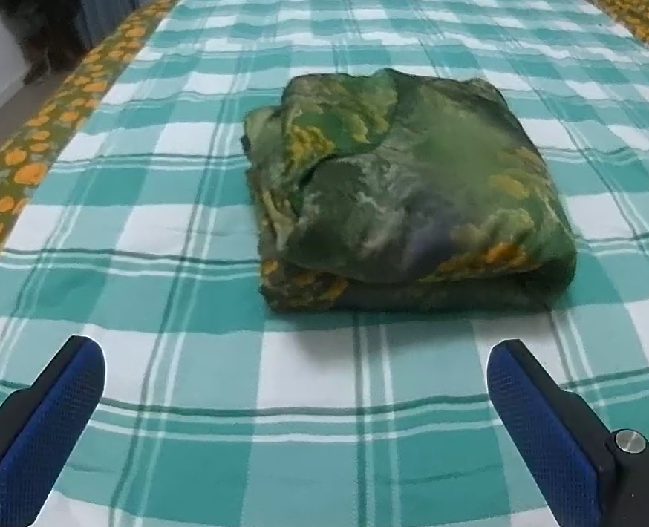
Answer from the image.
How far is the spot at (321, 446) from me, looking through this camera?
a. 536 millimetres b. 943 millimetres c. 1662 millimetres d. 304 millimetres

d

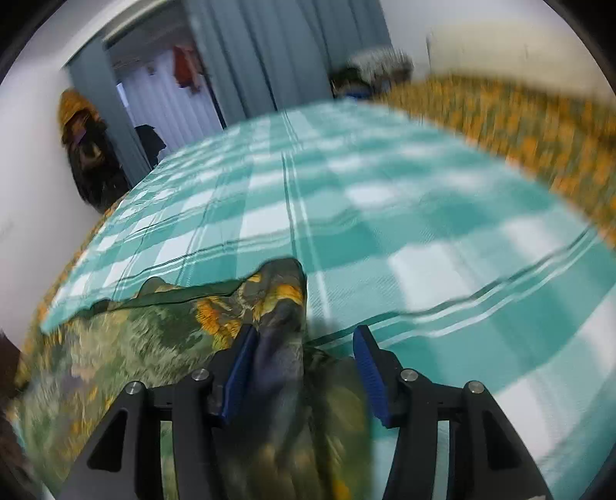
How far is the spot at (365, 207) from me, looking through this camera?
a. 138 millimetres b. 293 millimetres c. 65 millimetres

b

